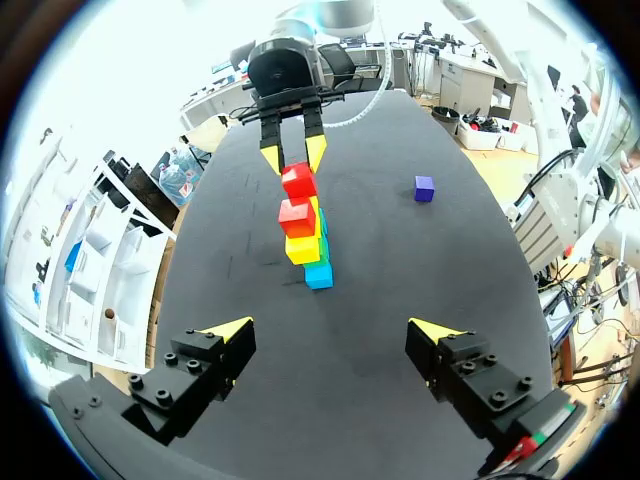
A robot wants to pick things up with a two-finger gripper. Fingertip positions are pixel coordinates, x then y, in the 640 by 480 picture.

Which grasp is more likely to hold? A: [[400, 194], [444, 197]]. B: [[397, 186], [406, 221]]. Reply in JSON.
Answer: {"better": "A", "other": "misses"}

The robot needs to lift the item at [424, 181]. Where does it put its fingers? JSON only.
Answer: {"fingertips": [[407, 191], [436, 193]]}

